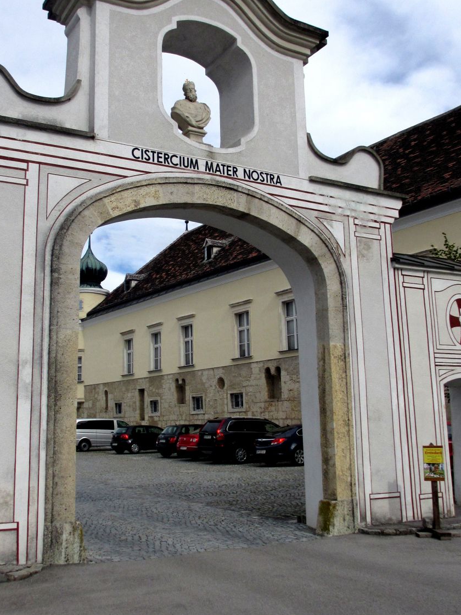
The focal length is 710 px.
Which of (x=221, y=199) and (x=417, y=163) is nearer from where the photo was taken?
(x=221, y=199)

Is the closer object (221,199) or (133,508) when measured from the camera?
(221,199)

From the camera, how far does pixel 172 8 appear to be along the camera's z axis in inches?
361

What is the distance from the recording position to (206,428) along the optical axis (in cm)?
2346

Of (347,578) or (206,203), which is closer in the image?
(347,578)

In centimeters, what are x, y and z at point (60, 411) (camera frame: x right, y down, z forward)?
(-181, 110, 749)

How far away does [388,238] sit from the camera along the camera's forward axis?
1058 cm

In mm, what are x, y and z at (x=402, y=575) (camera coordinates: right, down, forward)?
(1679, 2631, 7105)

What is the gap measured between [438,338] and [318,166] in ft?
10.3

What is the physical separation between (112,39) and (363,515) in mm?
6894

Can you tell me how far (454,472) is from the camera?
12.0 metres

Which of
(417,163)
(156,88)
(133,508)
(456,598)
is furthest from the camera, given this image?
(417,163)

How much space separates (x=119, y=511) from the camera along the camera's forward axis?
38.2ft

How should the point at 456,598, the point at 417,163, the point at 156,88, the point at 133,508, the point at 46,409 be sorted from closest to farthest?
the point at 456,598 < the point at 46,409 < the point at 156,88 < the point at 133,508 < the point at 417,163

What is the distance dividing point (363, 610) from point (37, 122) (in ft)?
19.5

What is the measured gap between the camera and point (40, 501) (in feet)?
23.8

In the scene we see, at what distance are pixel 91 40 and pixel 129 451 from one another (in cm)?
2359

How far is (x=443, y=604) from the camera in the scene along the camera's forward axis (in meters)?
6.09

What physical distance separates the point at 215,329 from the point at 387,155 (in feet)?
33.0

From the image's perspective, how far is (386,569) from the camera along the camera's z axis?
7351 mm

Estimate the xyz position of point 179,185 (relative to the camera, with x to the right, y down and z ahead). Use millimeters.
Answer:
(-634, -1523, 8824)

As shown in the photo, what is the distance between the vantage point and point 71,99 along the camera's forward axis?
831 cm

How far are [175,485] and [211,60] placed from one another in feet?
31.0
